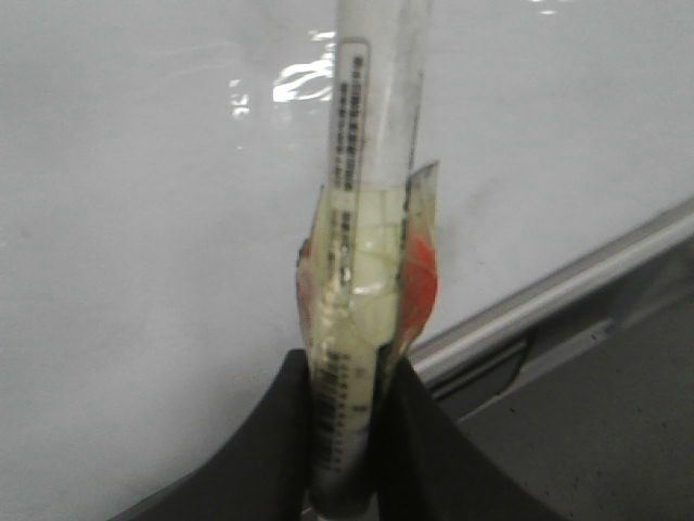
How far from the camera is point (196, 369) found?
21.8 centimetres

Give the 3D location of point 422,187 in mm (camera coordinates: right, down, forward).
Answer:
(13, -9, 94)

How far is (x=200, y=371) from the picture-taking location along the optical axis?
0.22 m

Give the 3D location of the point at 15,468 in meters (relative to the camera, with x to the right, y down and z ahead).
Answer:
(-0.131, 0.090, 0.212)

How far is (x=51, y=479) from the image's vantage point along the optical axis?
21.7 centimetres

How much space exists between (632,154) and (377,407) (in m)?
0.20

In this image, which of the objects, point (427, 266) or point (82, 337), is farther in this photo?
point (82, 337)

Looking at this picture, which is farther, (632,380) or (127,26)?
(632,380)

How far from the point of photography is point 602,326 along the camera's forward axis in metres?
0.63

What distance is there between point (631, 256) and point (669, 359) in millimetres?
923

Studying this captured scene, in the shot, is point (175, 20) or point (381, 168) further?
point (175, 20)

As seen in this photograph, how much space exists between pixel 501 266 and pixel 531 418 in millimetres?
878

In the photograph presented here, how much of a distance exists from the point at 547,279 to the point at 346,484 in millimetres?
177

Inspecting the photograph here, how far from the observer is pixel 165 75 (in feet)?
0.60

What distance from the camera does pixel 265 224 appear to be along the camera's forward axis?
20.7 centimetres

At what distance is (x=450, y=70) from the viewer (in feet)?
0.68

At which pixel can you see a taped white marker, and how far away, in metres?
(374,164), 0.082 metres

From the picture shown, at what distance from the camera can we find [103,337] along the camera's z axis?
0.20 metres
